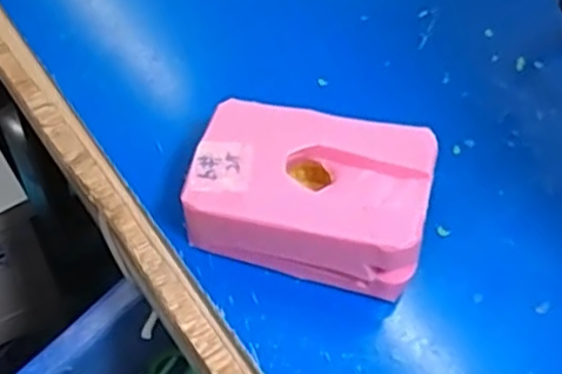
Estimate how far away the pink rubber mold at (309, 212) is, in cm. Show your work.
Opposite edges: (186, 173), (426, 218)
Actual size ~ 7.6 cm
Apparent size = sqrt((426 - 186)**2 + (218 - 173)**2) = 244 px
Focal length ~ 720 px
Depth = focal length * actual size / apparent size = 720 * 7.6 / 244 = 22.4 cm
